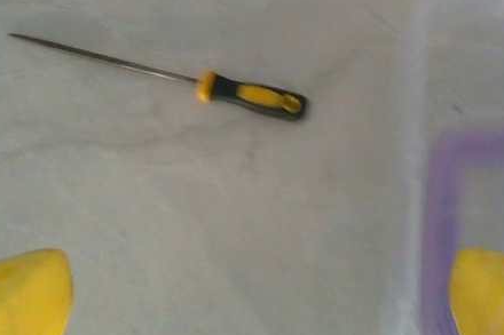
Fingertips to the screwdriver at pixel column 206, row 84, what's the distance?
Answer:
Around 16.2 cm
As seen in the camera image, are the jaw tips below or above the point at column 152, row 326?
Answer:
Above
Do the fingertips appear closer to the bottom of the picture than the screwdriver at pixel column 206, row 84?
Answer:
Yes
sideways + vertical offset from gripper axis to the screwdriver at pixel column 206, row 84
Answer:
2.8 cm to the left, then 2.5 cm down
